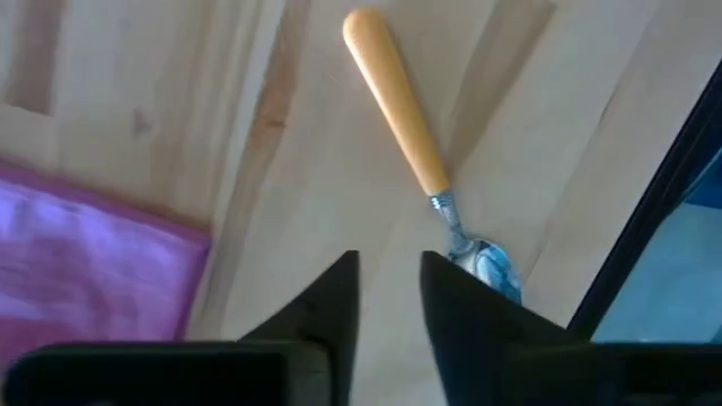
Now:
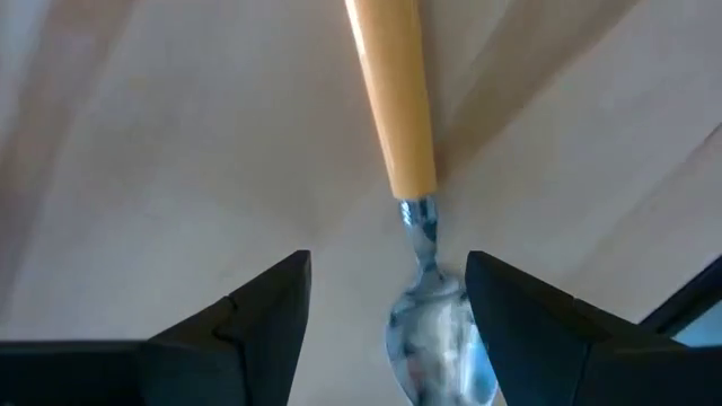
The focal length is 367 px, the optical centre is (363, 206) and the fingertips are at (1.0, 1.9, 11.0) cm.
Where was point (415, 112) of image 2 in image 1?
[427, 146]
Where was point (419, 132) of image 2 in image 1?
[431, 156]
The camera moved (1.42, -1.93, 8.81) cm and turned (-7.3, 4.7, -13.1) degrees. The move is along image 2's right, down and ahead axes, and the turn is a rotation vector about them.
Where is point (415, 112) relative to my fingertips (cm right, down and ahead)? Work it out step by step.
Same point in image 1: (427, 146)
Lens distortion: small
With the camera's turn undone = (427, 146) rotated by (7.3, -4.7, 13.1) degrees = (415, 111)
Disparity in y = 111 - 112 = -1 px, too small to triangulate
Depth by eye ~ 10.2 cm
Right of the camera = (x - centre x) * depth / focal length = (415 - 363) * 10.2 / 367 = 1.4 cm
Down from the camera = (y - centre y) * depth / focal length = (112 - 206) * 10.2 / 367 = -2.6 cm
From the fingertips = (right, down, depth) - fingertips = (1.4, -2.6, 10.2) - (1.0, 1.9, 11.0) = (0.4, -4.5, -0.8) cm
Between the fingers? no
